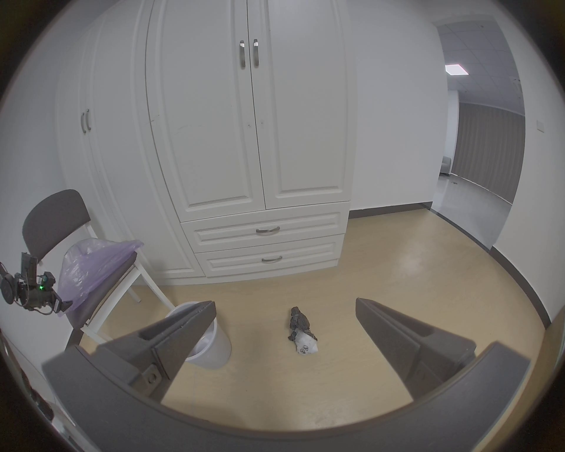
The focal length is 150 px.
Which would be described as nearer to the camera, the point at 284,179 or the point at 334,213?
the point at 284,179

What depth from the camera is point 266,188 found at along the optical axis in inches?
23.76

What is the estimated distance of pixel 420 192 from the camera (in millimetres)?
1371

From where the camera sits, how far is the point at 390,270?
2.764 ft

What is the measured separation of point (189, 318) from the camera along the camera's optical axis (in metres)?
0.063

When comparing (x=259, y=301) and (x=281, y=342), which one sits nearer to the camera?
(x=281, y=342)

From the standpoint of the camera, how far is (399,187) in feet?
4.273

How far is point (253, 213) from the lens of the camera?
64.9cm

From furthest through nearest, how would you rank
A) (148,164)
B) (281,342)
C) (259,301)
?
(259,301), (281,342), (148,164)

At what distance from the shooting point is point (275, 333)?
1.988 feet

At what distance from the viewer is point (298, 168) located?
578 millimetres

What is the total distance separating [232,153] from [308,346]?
77.5 cm

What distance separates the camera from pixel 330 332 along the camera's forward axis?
58.5 centimetres

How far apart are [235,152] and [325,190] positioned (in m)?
0.402

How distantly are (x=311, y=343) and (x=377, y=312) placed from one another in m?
0.584

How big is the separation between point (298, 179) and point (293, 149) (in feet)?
0.398

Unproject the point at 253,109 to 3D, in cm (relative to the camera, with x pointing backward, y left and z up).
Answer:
(-44.3, 9.8, 40.2)

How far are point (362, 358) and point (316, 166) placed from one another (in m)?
0.816

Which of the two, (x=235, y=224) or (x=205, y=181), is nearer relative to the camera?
(x=205, y=181)

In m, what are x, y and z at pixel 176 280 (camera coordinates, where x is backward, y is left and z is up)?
(-0.808, 0.667, -0.340)

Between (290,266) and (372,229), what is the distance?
35.28 inches

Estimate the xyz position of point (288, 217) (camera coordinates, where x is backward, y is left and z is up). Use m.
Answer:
(-0.683, -0.028, 0.041)

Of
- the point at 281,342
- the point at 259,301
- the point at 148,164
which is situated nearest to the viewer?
the point at 148,164
